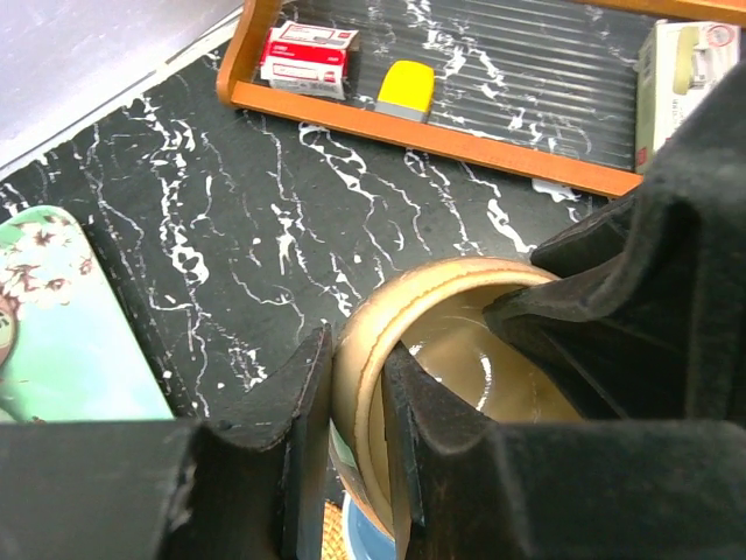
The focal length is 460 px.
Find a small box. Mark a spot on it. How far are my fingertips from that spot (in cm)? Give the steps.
Where the fingertips would meet: pixel (358, 341), depth ~ 14.9 cm
Small box: pixel (304, 57), depth ~ 38.5 cm
Forward = object depth - fingertip depth = 38.5 - 14.9 = 23.6 cm
Right of the fingertips ~ -4.9 cm
Down from the fingertips ~ -20.9 cm
Distance = sqrt(forward**2 + right**2 + down**2) = sqrt(23.6**2 + (-4.9)**2 + (-20.9)**2) = 31.9 cm
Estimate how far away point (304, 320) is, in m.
0.38
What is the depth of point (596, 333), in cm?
10.8
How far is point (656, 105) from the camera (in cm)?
33.8
